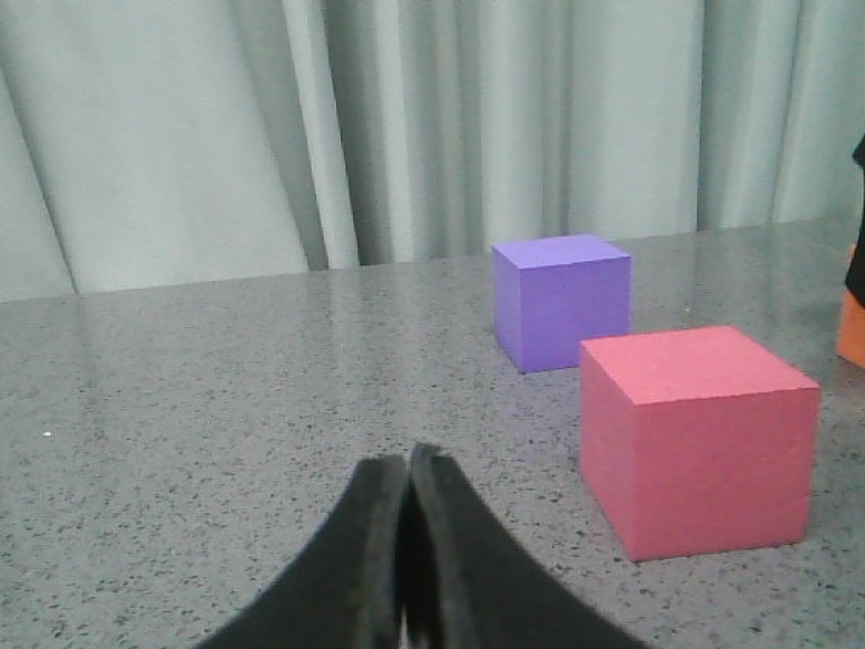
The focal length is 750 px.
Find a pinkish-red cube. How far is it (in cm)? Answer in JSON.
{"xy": [700, 423], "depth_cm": 23.8}
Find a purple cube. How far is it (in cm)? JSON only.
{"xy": [561, 286], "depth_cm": 39.4}
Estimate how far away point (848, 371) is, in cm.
37.9
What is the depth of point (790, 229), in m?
0.648
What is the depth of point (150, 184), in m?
0.617
